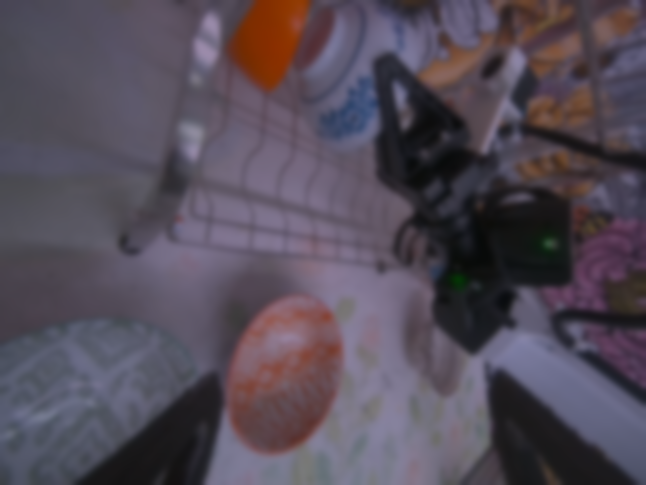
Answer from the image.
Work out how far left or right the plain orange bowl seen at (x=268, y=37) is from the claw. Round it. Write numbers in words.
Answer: Left by six centimetres.
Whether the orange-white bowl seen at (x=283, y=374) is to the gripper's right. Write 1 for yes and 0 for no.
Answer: 0
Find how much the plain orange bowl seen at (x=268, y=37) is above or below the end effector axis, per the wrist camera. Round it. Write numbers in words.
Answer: Up by twelve centimetres.
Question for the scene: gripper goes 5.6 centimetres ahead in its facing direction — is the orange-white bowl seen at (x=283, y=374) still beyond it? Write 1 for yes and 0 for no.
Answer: 1
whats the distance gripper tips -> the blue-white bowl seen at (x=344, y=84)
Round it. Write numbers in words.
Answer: Eighteen centimetres.
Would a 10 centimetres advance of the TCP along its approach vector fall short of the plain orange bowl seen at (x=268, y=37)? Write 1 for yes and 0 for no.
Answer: 1
